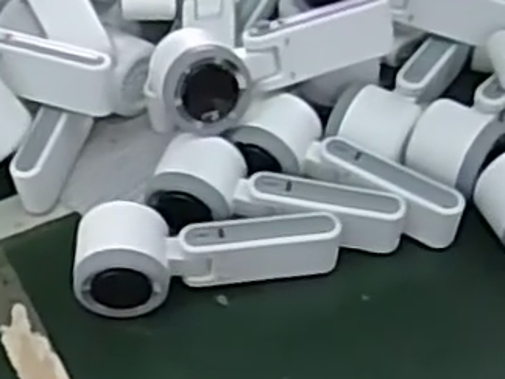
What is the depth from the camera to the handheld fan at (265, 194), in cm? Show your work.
Opposite edges: (151, 179), (406, 211)
True span across the view ≈ 17.2 cm
Apparent span = √((406 - 151)² + (211 - 179)²) = 257 px
Focal length ≈ 950 px
Depth = focal length · true span / apparent span = 950 · 17.2 / 257 = 63.6 cm
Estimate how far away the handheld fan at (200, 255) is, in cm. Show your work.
Opposite edges: (74, 250), (336, 265)
True span across the view ≈ 16.8 cm
Apparent span = √((336 - 74)² + (265 - 250)²) = 262 px
Depth = focal length · true span / apparent span = 950 · 16.8 / 262 = 60.9 cm
